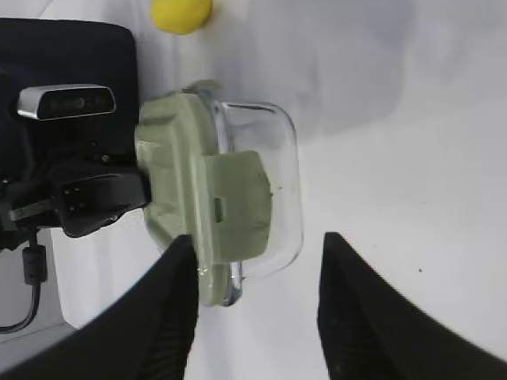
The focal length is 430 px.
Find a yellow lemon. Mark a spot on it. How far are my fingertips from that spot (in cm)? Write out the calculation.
Where the fingertips would meet: at (254, 262), depth ≈ 12.1 cm
Yellow lemon: at (182, 3), depth ≈ 39.8 cm
Ahead = object depth − fingertip depth = 39.8 − 12.1 = 27.7 cm
Right of the fingertips ≈ -6.9 cm
Down from the fingertips ≈ -17.9 cm
Straight-line distance = √(ahead² + right² + down²) = √(27.7² + (-6.9)² + (-17.9)²) = 33.7 cm
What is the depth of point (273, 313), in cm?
39.0
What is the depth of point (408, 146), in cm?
27.4
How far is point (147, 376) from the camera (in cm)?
7.2
